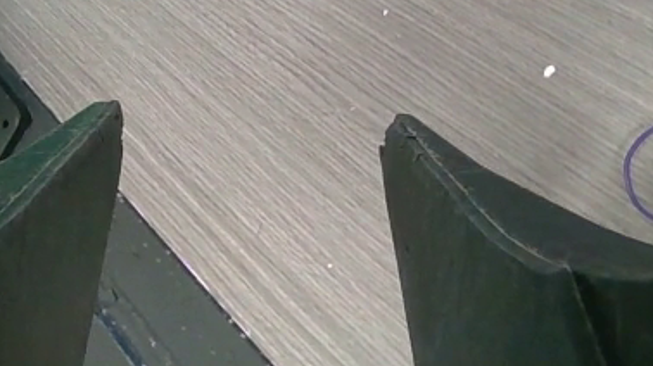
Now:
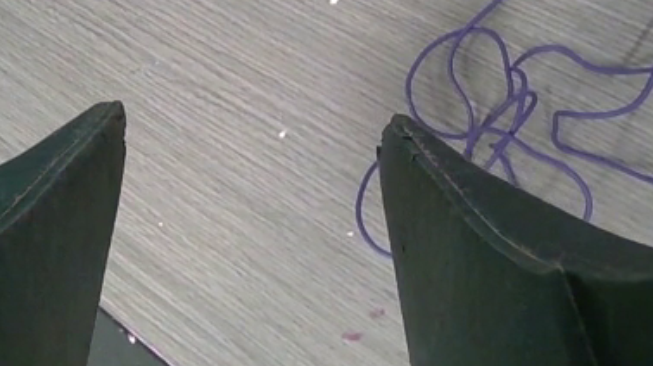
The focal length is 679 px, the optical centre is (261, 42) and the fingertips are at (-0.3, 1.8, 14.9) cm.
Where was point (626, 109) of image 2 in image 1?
out of view
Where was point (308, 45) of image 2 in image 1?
[514, 113]
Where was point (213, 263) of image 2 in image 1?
[380, 314]
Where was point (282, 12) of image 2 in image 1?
[491, 78]
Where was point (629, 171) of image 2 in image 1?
out of view
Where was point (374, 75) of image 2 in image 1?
[581, 150]
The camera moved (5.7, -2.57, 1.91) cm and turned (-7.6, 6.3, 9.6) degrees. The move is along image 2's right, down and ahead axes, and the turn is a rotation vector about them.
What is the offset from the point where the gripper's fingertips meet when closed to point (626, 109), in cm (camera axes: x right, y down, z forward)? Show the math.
Same point in image 1: out of view, so can't triangulate
Depth by eye ~ 21.8 cm
Right of the camera = (x - centre x) * depth / focal length = (626 - 261) * 21.8 / 679 = 11.7 cm
Down from the camera = (y - centre y) * depth / focal length = (109 - 42) * 21.8 / 679 = 2.2 cm
From the fingertips = (right, down, depth) - fingertips = (11.7, 2.2, 21.8) - (-0.3, 1.8, 14.9) = (12.0, 0.4, 6.9) cm
If I closed now, would that point be between the fingertips? no
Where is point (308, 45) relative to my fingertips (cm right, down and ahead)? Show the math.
Same point in image 1: (514, 113)
Lens distortion: small
Without the rotation = (514, 113) rotated by (7.6, -6.3, -9.6) degrees = (433, -13)
Shift in x = 433 - 308 = 125 px
Pixels from centre = 433 - 261 = 172 px
Depth = (focal length * move right - pixels from centre * move ahead) / shift = (679 * 5.7 - 172 * 1.91) / 125 = (3870.3 - 328.52) / 125 = 3541.78 / 125 = 28.3 cm
Right of the camera = (x - centre x) * depth / focal length = (308 - 261) * 28.3 / 679 = 2.0 cm
Down from the camera = (y - centre y) * depth / focal length = (45 - 42) * 28.3 / 679 = 0.1 cm
From the fingertips = (right, down, depth) - fingertips = (2.0, 0.1, 28.3) - (-0.3, 1.8, 14.9) = (2.3, -1.7, 13.4) cm
If I closed now, would that point be between the fingertips? no
